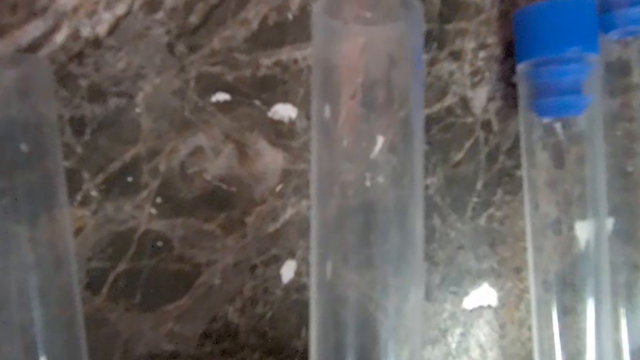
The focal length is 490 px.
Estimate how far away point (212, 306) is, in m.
0.094
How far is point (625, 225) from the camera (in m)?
0.107
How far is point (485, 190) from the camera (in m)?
0.103
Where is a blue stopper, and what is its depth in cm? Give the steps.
Pixel: (555, 24)
Opposite edges: (516, 60), (593, 55)
Span in the image = √((593 - 516)² + (60 - 55)²) = 77 px
Actual span ≈ 1.4 cm
Distance = focal length × actual span / span in the image = 490 × 1.4 / 77 = 8.9 cm
